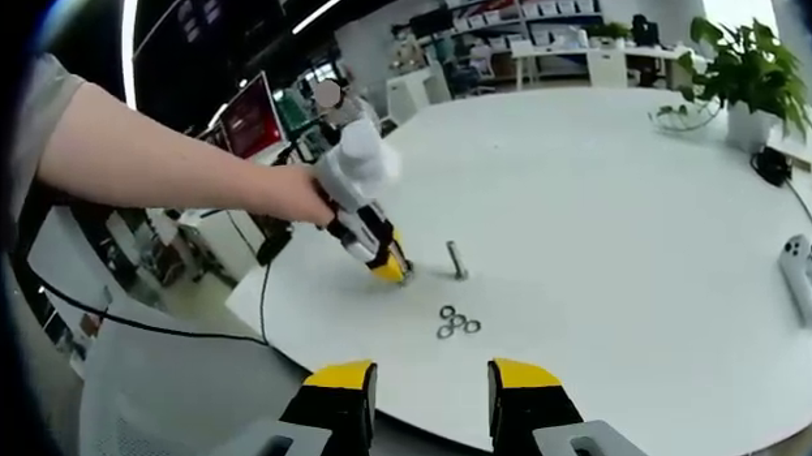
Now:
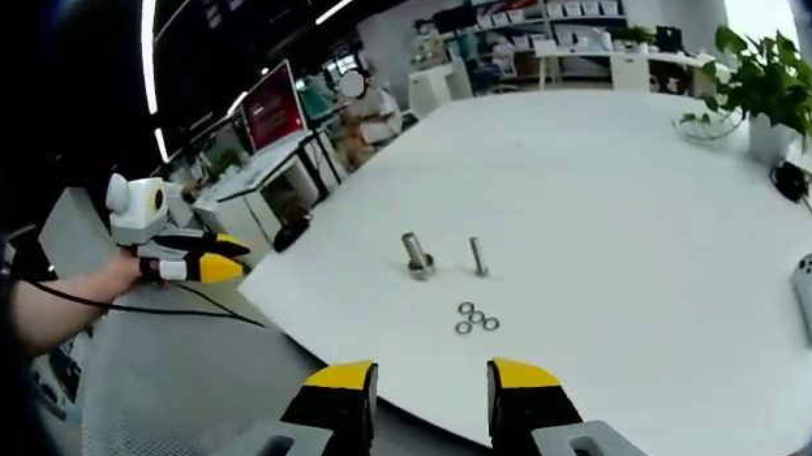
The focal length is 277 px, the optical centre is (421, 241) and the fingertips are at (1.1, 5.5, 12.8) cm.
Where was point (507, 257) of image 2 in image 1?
[486, 258]
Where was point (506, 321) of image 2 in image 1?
[487, 323]
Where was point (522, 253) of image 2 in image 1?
[501, 254]
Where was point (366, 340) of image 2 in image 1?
[351, 348]
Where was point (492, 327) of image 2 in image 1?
[473, 329]
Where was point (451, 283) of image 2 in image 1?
[431, 287]
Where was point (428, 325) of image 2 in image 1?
[409, 330]
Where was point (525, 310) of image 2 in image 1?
[507, 311]
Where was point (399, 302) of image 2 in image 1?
[380, 309]
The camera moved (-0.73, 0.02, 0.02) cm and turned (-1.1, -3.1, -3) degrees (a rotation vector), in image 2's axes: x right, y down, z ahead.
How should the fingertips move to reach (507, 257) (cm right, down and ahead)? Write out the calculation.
Match in image 1: (486, 258)
Lens distortion: small
With the camera's turn undone = (486, 258) rotated by (1.1, 3.1, 3) degrees = (501, 257)
Parallax in x = 501 - 507 = -6 px, too small to triangulate
Depth by eye: about 35.6 cm
Right of the camera: about 11.5 cm
Down from the camera: about 2.1 cm
Offset = (right, down, depth) - fingertips = (11.5, 2.1, 35.6) - (1.1, 5.5, 12.8) = (10.4, -3.4, 22.8) cm
Between the fingers? no
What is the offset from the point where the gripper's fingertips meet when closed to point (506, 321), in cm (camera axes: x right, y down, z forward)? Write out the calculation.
Match in image 1: (487, 323)
Lens distortion: small
With the camera's turn undone = (487, 323) rotated by (1.1, 3.1, 3) degrees = (498, 322)
Parallax in x = 498 - 506 = -8 px, too small to triangulate
Depth by eye: about 28.5 cm
Right of the camera: about 9.3 cm
Down from the camera: about 8.8 cm
Offset = (right, down, depth) - fingertips = (9.3, 8.8, 28.5) - (1.1, 5.5, 12.8) = (8.2, 3.3, 15.7) cm
Between the fingers? no
